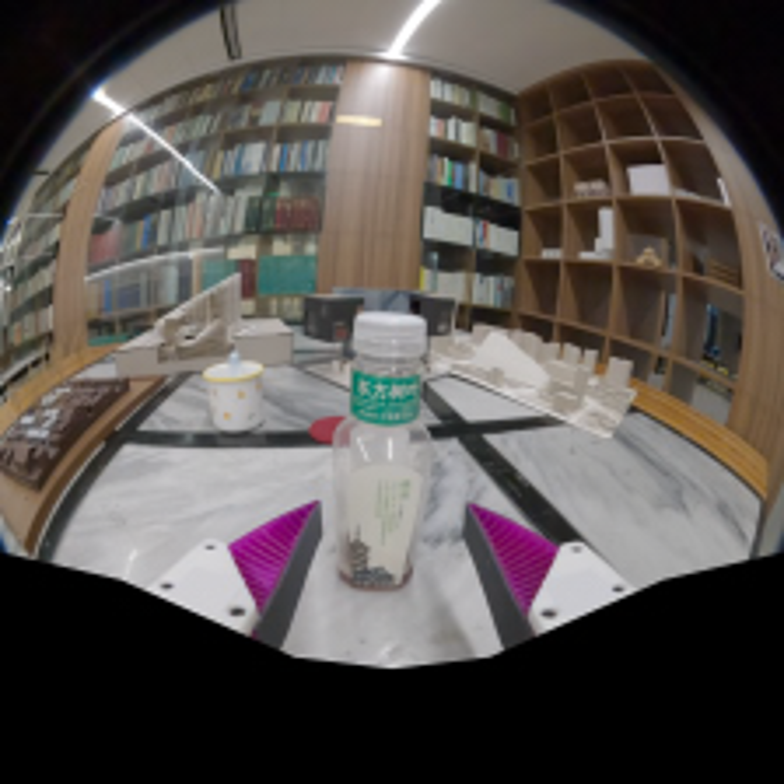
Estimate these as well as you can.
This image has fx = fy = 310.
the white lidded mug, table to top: 9.1 cm
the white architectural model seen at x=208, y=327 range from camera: 71.8 cm
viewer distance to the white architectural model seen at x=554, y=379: 65.7 cm
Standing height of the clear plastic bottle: 20.4 cm
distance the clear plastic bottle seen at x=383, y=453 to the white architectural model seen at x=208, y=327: 77.4 cm
